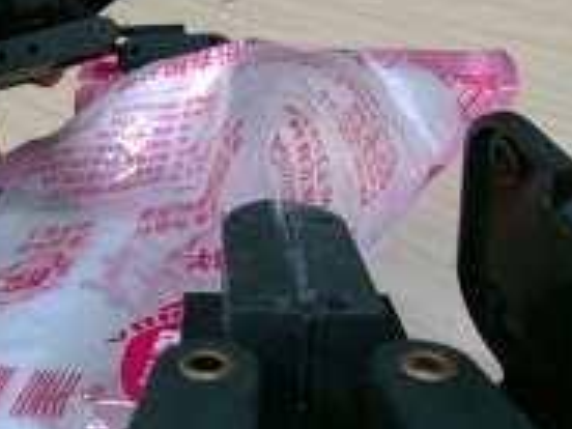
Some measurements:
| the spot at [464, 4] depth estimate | 44.6 centimeters. |
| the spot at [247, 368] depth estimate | 7.1 centimeters. |
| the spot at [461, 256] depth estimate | 18.0 centimeters. |
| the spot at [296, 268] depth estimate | 8.9 centimeters. |
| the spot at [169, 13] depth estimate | 53.7 centimeters. |
